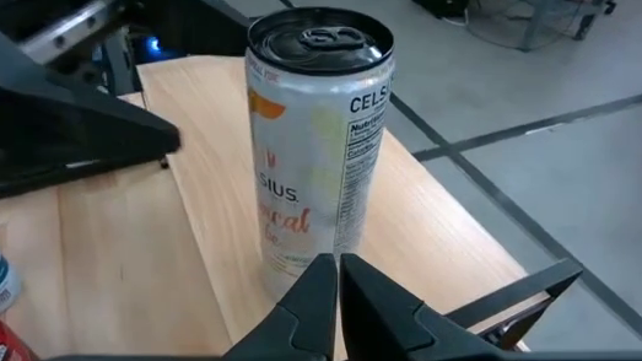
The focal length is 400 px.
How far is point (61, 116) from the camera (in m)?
0.144
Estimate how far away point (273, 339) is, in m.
0.062
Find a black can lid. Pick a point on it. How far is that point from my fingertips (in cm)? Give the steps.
Where the fingertips would meet: pixel (344, 274), depth: about 10.9 cm
Black can lid: pixel (312, 41), depth: about 14.7 cm
Forward = object depth - fingertip depth = 14.7 - 10.9 = 3.8 cm
Right of the fingertips: about -0.8 cm
Down from the fingertips: about -7.9 cm
Total distance = sqrt(forward^2 + right^2 + down^2) = sqrt(3.8^2 + (-0.8)^2 + (-7.9)^2) = 8.8 cm
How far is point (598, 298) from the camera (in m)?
1.424
